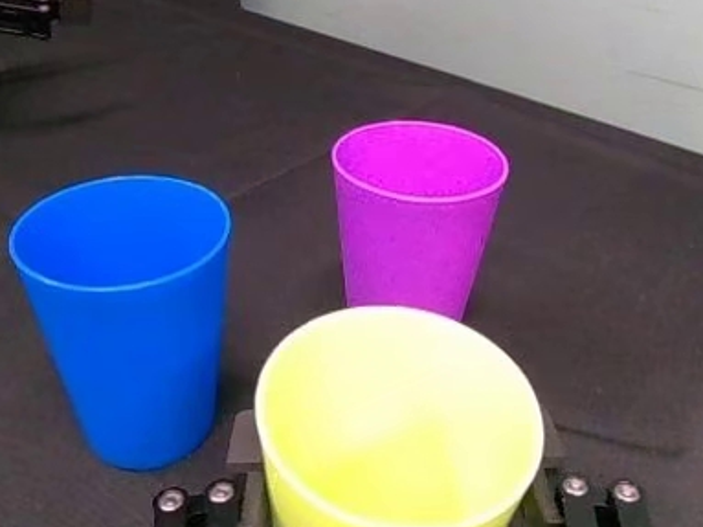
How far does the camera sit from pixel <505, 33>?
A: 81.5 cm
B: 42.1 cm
A
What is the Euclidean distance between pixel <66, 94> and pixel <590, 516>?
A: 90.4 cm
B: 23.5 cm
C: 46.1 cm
C
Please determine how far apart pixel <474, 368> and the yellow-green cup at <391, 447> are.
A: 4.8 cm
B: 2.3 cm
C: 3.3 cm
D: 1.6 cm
C
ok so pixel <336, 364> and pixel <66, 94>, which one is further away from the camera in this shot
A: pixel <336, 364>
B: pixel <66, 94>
B
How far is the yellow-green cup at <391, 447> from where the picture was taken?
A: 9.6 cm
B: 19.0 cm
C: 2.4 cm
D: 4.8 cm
B
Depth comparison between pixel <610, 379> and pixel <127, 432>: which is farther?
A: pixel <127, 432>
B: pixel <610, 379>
B
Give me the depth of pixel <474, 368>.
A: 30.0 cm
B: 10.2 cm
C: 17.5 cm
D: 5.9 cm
C
